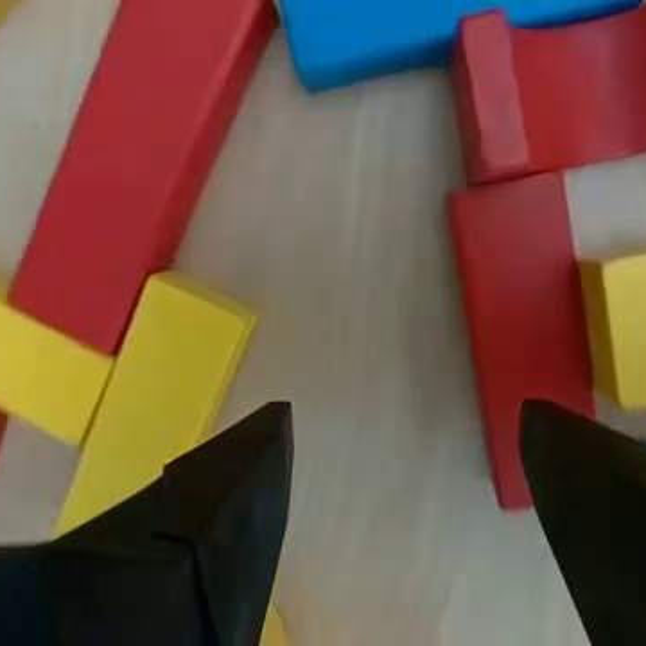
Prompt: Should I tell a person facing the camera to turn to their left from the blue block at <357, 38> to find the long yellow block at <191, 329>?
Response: no

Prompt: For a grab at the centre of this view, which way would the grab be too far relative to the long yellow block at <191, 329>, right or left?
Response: right

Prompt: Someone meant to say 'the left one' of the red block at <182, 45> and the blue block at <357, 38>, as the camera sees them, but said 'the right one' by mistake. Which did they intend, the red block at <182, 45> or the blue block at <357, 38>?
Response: the red block

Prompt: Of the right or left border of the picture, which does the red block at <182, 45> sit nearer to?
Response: left

